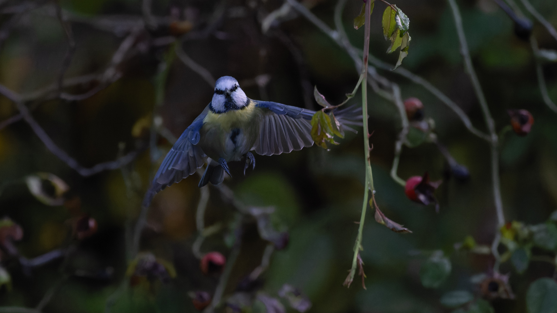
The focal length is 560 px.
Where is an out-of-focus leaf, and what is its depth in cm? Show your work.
Pixel: (47, 188)
Edge pixels: (25, 177), (63, 198)
Size in the image = √((63 - 25)² + (198 - 177)²) = 43 px
Actual size ≈ 3.7 cm
Depth = focal length · actual size / size in the image = 560 · 3.7 / 43 = 48.2 cm
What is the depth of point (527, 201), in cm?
49.9
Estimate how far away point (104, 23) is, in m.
0.498
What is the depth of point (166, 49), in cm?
44.6
